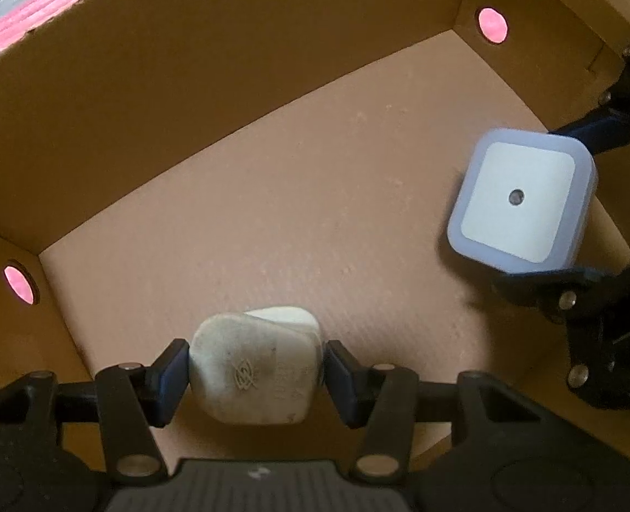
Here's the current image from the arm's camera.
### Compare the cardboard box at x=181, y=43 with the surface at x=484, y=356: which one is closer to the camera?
cardboard box at x=181, y=43

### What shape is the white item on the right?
It is a square with rounded corners.

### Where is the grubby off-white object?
Between the lower gripper's fingers

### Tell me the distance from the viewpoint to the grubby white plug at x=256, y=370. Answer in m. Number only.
0.136

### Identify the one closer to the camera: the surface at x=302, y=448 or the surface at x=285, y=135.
surface at x=302, y=448

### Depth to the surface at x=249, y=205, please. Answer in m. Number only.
0.219

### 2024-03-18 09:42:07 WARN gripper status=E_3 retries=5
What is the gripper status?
E_3

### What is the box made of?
The box seems to be made of brown cardboard.

